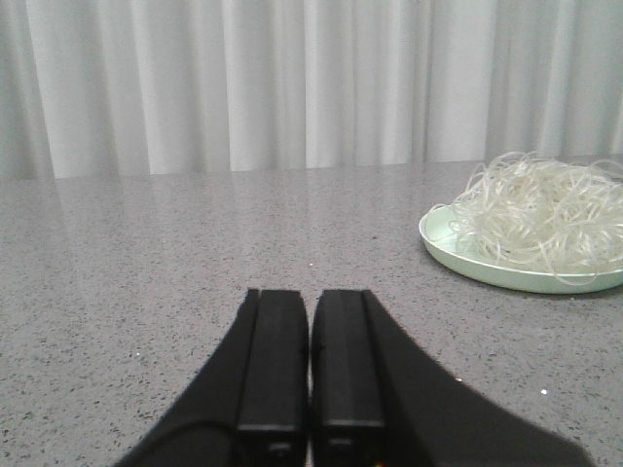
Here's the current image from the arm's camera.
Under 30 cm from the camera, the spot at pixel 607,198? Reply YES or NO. NO.
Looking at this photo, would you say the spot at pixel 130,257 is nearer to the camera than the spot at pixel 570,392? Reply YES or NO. NO.
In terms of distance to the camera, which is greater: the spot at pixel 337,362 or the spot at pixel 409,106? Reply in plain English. Seen from the camera, of the spot at pixel 337,362 and the spot at pixel 409,106 the further one is the spot at pixel 409,106.
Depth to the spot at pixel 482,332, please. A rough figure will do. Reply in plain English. The distance from the camera to the spot at pixel 482,332 is 31 cm.
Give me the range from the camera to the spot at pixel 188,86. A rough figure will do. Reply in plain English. The distance between the lens and the spot at pixel 188,86 is 77 cm.
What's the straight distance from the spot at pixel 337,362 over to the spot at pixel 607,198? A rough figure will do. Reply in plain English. Measured point to point, the spot at pixel 337,362 and the spot at pixel 607,198 are 37 cm apart.
